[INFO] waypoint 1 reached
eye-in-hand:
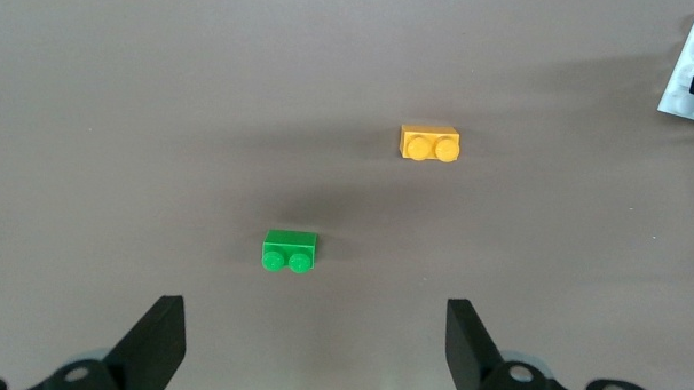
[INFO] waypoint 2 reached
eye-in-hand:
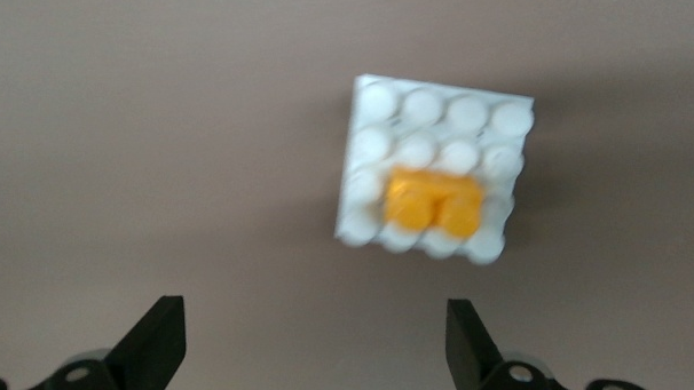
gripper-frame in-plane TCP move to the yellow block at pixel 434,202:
6.9 cm right, 0.9 cm up
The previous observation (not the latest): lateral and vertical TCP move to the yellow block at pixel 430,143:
10.3 cm right, 2.9 cm up
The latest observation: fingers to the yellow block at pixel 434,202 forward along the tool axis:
13.3 cm
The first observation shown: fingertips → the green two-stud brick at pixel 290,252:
37.8 cm
